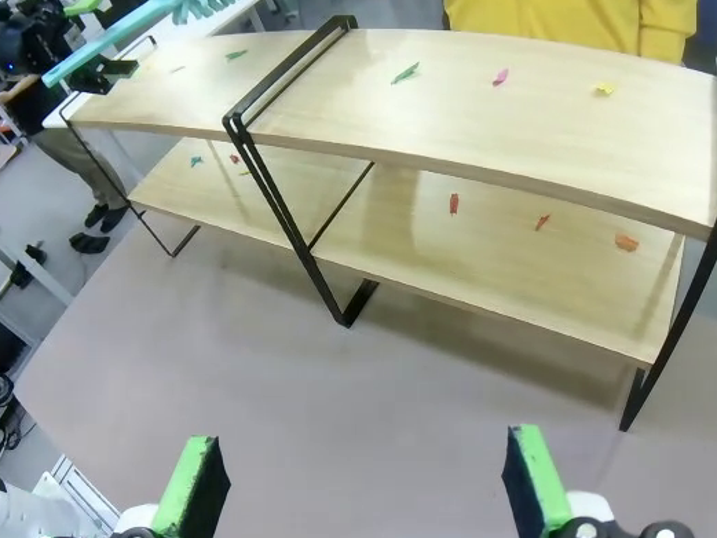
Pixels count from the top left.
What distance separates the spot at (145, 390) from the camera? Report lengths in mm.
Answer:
723
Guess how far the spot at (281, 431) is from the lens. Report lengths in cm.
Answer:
62.3
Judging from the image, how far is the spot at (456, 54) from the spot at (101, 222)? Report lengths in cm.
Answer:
250.9
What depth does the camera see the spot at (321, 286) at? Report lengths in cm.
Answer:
62.4
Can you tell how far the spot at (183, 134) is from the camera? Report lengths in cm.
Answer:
50.6
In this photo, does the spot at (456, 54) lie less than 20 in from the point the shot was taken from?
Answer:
yep
